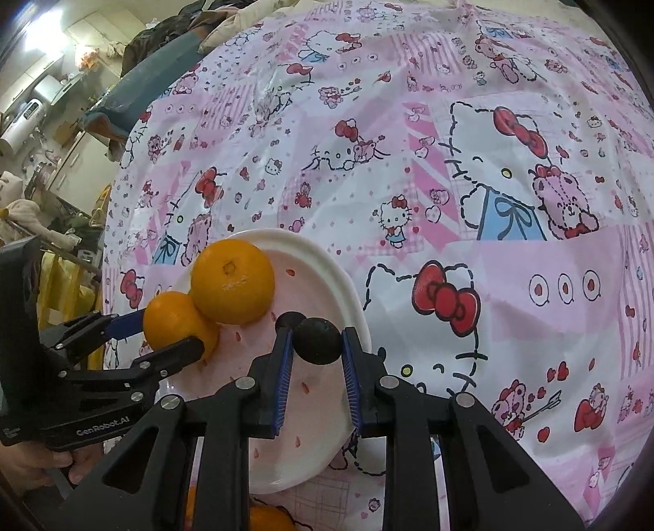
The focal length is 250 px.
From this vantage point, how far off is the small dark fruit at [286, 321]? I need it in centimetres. It's roughly 16.3 cm from the lens.
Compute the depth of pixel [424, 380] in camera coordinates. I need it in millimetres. About 120 mm from the camera.
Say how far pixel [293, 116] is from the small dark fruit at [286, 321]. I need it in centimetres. Estimated: 21.3 cm.
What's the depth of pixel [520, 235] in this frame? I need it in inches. Approximately 4.6 in.
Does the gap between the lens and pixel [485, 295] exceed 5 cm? Yes.
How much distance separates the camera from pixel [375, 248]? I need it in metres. 0.166 m.
